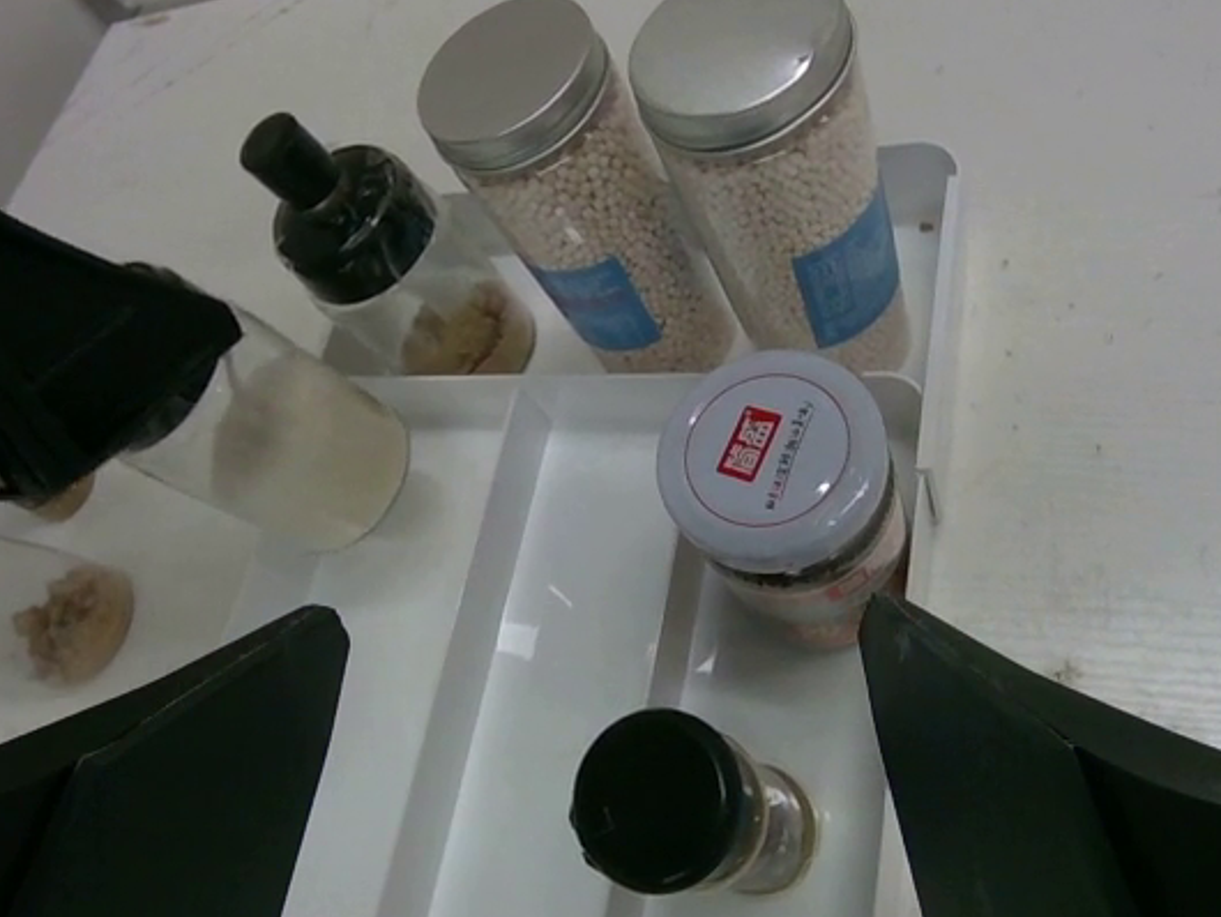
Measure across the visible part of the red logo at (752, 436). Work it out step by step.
Actual size: about 2.0 cm
Edges: (735, 477), (763, 411)
Apparent size = sqrt((763 - 735)^2 + (477 - 411)^2) = 72 px
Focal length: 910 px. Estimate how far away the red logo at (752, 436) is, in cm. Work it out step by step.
Depth = focal length * actual size / apparent size = 910 * 2.0 / 72 = 25.3 cm
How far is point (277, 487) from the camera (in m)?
0.31
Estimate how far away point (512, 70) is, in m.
0.26
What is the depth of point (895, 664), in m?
0.13
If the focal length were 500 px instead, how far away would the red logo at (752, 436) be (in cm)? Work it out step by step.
Depth = focal length * actual size / apparent size = 500 * 2.0 / 72 = 13.9 cm
